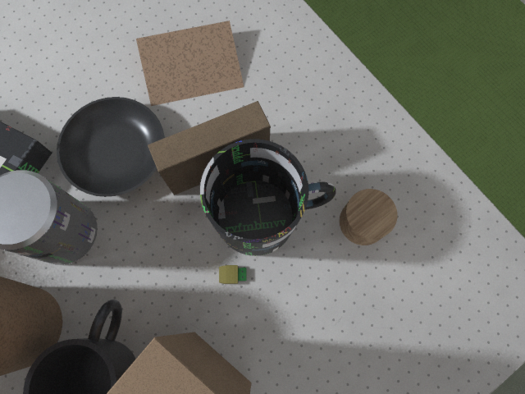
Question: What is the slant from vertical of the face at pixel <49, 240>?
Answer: 0 degrees

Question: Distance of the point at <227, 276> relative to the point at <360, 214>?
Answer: 15.7 cm

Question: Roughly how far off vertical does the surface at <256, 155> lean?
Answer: 2 degrees

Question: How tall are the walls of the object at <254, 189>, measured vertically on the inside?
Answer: 10.0 cm

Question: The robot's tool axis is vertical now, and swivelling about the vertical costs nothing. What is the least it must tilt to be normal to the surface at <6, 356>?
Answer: 87 degrees

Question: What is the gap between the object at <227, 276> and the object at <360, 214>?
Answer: 11.6 cm

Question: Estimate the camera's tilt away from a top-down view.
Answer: 16 degrees

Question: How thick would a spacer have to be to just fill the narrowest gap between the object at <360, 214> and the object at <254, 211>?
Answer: 1.8 cm

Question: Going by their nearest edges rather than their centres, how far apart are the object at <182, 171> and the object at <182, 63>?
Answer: 6.6 cm

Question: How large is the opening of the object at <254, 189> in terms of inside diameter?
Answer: 9.2 cm

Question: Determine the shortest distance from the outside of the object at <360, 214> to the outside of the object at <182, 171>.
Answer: 10.7 cm

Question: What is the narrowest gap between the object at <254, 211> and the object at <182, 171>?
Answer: 1.3 cm

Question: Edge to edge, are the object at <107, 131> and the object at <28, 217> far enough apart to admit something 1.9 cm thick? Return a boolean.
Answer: false

